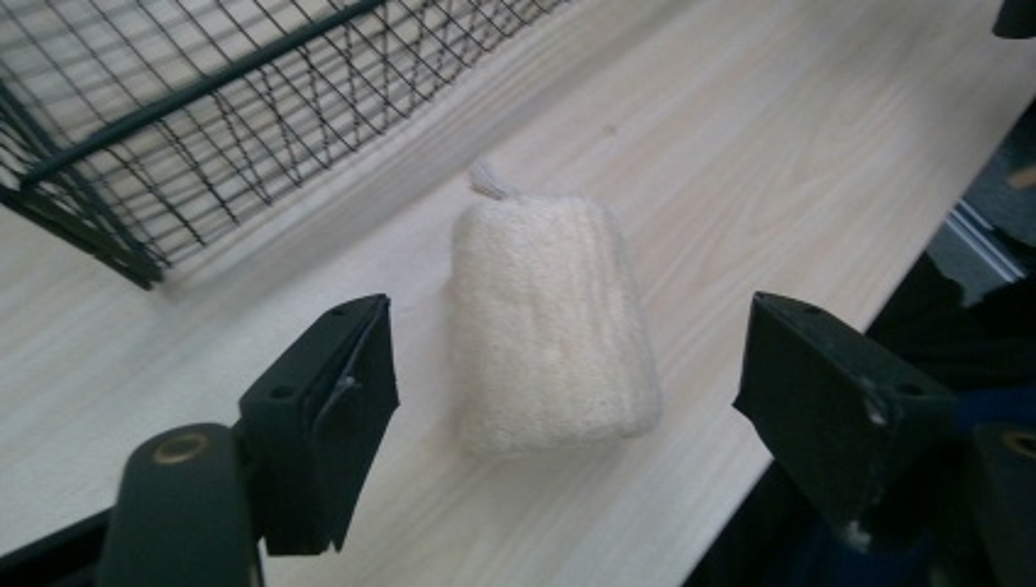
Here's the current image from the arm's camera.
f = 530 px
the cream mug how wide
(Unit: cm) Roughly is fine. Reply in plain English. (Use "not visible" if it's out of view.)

not visible

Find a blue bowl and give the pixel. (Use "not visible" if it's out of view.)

not visible

How wide does the loofah measure (cm)? Roughly is fine. Reply in plain English. (Use "not visible" if it's out of view.)

Something like 6 cm.

